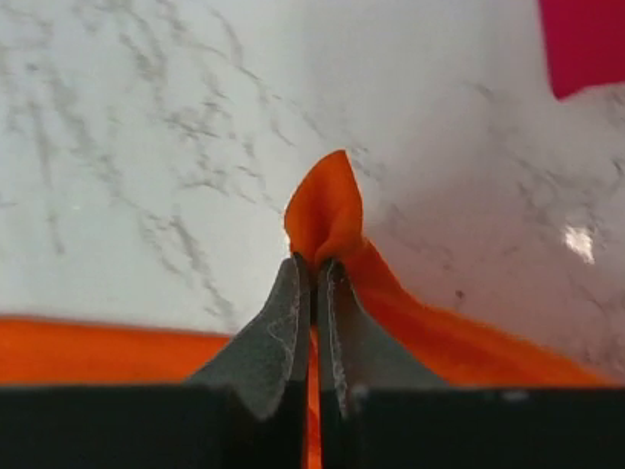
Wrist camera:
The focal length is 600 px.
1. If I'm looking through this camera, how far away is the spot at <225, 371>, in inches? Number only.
3.3
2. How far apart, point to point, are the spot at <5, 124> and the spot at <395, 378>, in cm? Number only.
29.9
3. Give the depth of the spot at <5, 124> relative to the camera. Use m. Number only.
0.312
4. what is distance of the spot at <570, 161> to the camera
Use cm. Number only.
22.9
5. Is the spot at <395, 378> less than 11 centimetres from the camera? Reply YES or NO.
YES
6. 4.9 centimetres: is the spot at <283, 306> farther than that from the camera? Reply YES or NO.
YES
